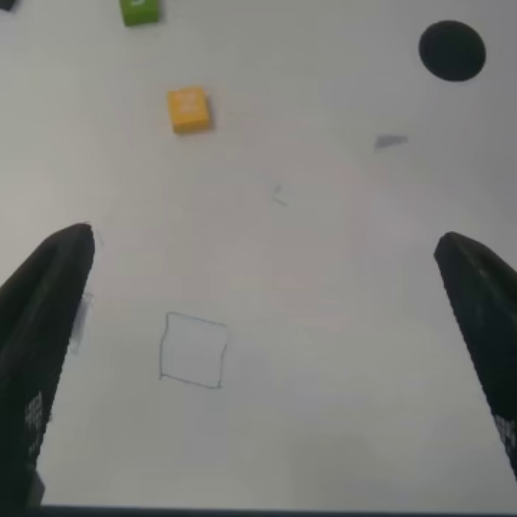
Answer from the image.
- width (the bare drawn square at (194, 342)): 4.7 cm
